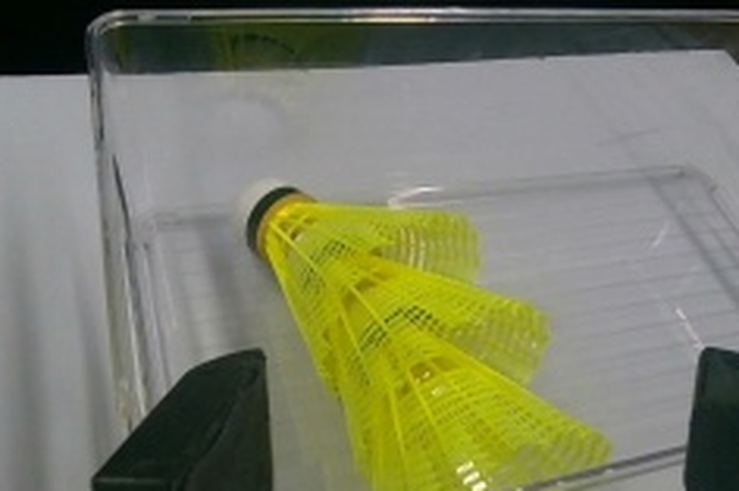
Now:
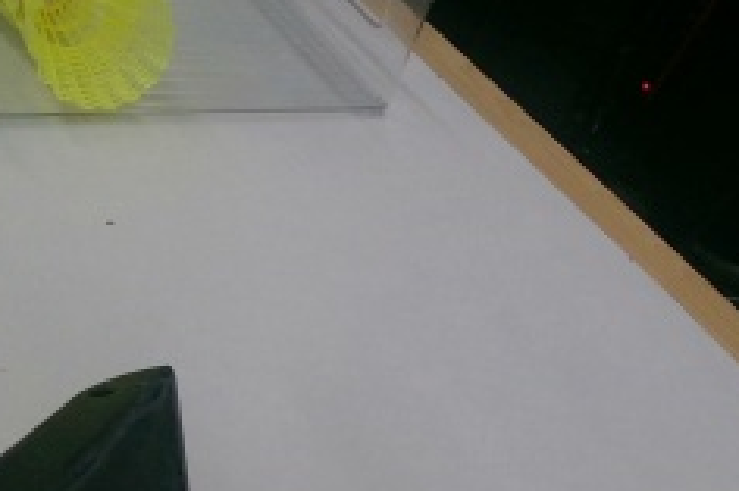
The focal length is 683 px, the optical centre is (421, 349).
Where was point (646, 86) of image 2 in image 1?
out of view
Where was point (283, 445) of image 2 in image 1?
out of view
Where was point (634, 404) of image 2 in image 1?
out of view
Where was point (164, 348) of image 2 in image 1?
out of view
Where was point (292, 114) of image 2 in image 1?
out of view
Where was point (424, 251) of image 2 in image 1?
out of view
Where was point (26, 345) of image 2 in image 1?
out of view
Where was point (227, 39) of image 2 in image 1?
hidden
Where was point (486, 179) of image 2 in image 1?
out of view
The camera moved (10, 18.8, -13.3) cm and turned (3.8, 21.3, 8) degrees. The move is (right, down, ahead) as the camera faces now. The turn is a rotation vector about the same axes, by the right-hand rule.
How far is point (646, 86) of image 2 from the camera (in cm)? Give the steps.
Same point in image 1: out of view, so can't triangulate
Depth ~ 190.1 cm
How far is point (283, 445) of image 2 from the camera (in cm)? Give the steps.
Same point in image 1: out of view, so can't triangulate
Depth ~ 24.1 cm
